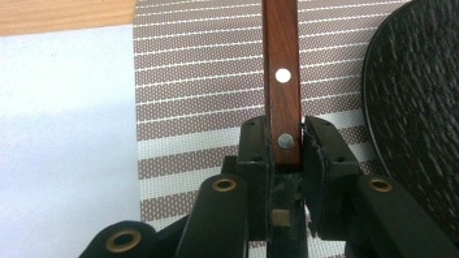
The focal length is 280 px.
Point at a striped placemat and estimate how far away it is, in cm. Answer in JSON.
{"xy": [198, 34], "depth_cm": 19.5}
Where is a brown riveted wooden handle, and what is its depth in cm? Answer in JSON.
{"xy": [280, 37], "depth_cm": 9.7}
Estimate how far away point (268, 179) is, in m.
0.08
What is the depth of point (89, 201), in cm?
14.4
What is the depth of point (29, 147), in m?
0.15
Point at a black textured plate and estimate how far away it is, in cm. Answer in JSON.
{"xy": [449, 71], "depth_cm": 18.2}
